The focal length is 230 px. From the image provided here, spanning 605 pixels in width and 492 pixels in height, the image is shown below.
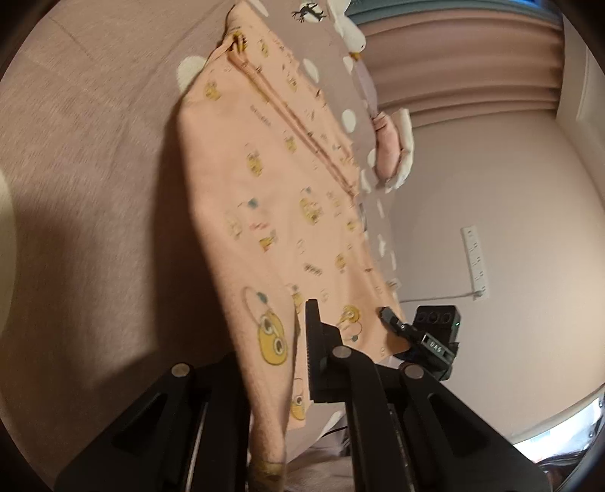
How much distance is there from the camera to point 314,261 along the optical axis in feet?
0.785

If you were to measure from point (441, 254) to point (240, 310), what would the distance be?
130.7 cm

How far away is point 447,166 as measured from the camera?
1.244 meters

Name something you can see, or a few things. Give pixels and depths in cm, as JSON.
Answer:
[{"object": "peach garment", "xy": [272, 212], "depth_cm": 19.0}]

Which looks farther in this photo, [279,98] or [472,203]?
[472,203]

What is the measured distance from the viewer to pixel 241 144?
164mm

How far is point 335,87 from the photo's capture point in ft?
1.618

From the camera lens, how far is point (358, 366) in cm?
7.0

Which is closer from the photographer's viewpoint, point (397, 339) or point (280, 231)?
point (280, 231)

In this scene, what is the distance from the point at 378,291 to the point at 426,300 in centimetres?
98.5

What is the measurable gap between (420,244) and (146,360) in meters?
1.353

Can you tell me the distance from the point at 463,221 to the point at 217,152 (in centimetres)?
137.5

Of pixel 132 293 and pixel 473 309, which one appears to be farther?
pixel 473 309

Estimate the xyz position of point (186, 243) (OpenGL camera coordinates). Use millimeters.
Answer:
(-61, 2, -110)

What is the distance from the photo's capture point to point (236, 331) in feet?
0.264

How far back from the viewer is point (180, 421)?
45 mm

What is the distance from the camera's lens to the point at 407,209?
1316 millimetres

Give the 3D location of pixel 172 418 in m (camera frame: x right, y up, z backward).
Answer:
(-0.036, -0.047, -0.044)
